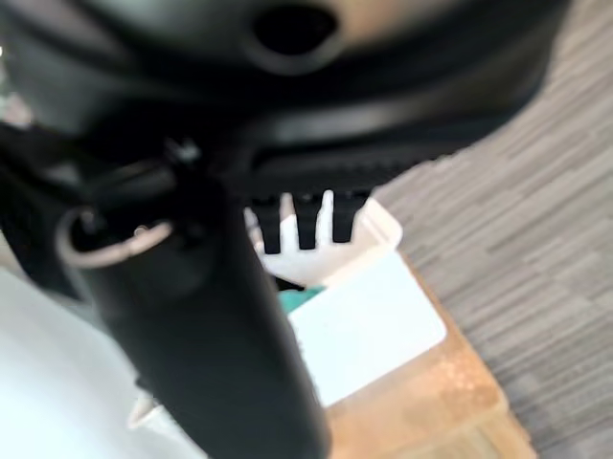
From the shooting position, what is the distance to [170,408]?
63mm

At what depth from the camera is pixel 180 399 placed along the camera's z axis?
0.061 m

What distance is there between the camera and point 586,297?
1.818 feet

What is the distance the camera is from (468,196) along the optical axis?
0.949 meters

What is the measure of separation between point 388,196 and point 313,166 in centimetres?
128.5

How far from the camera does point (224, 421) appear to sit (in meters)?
0.067

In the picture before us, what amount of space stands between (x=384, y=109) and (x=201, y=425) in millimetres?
75

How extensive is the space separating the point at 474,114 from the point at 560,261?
79.2 centimetres

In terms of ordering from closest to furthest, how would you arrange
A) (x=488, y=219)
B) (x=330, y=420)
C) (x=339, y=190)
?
(x=339, y=190)
(x=330, y=420)
(x=488, y=219)

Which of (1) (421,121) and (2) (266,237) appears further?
(2) (266,237)

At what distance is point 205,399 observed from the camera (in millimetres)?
62

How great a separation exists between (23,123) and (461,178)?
1.166m

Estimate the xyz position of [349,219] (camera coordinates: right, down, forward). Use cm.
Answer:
(1.7, -0.8, 11.3)

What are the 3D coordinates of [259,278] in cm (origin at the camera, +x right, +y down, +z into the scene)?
(-1.0, 0.9, 6.4)

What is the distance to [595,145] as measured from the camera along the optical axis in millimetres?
749

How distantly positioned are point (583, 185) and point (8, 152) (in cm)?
99.3

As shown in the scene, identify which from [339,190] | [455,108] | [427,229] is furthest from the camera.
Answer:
[427,229]

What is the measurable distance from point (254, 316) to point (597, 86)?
1.304m

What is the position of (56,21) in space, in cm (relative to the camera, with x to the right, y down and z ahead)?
(-3.4, -3.0, 3.9)

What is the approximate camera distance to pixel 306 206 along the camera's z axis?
105mm

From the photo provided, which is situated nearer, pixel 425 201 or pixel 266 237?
pixel 266 237

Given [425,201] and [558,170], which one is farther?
[425,201]

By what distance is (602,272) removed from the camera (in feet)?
1.846
